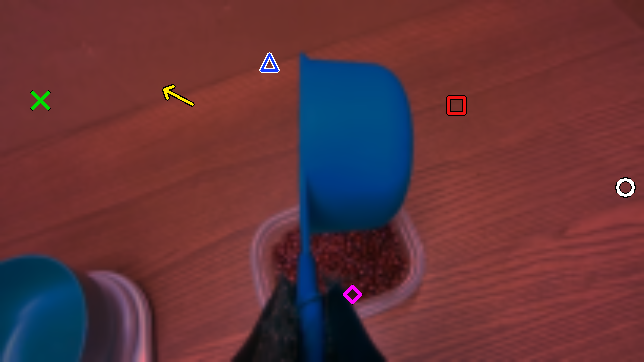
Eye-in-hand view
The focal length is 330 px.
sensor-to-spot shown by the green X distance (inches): 18.4
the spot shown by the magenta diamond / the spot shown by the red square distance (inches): 11.7
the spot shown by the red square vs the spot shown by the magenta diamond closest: spot shown by the magenta diamond
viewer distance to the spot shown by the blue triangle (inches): 20.7
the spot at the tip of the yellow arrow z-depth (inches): 20.2
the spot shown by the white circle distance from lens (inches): 14.7
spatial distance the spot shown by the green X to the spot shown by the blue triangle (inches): 13.2
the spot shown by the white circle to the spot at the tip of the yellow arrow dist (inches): 24.8
